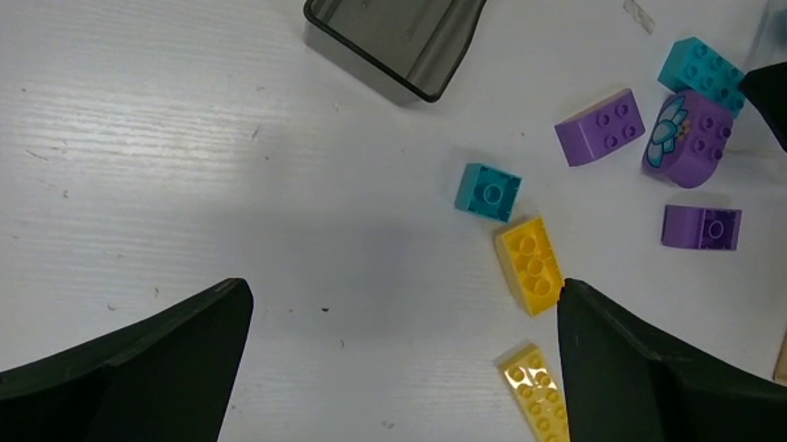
**Which of the small teal brick located at (x=488, y=192) or the long yellow brick located at (x=538, y=400) would a wiper moving downward from the image's top border reach sooner?**
the small teal brick

**If a left-to-right scan line sweeps across the photo, does it pass the gripper before or after the small teal brick located at (x=488, y=192)?**
before

